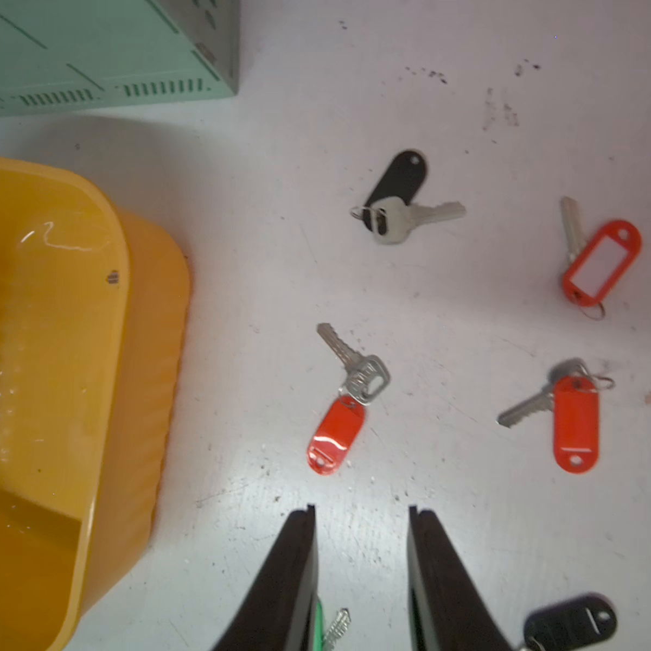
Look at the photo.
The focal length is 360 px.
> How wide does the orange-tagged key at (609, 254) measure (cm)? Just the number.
2.3
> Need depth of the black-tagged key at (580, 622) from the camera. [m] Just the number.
0.198
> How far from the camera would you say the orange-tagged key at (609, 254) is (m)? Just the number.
0.195
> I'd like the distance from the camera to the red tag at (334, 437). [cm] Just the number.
22.1
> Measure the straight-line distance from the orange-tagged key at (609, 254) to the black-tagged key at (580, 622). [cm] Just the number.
18.7
